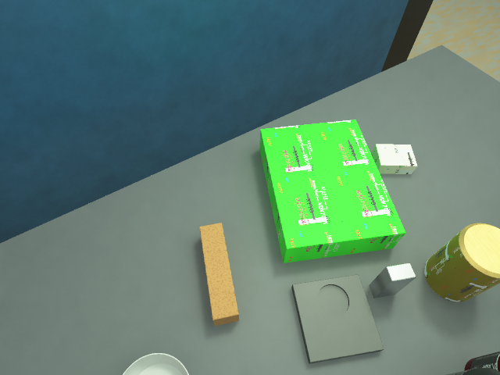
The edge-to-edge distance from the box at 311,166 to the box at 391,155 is 1.0 in.
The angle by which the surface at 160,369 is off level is 0°.
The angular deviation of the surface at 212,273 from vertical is 90°.
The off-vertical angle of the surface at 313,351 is 90°.
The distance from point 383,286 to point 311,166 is 8.3 in.
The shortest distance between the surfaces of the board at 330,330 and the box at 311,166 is 1.5 in.
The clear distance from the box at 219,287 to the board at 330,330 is 3.3 in.
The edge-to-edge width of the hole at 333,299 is 1.8 in.
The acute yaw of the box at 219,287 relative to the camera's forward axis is 12°.
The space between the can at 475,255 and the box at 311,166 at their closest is 2.0 in.
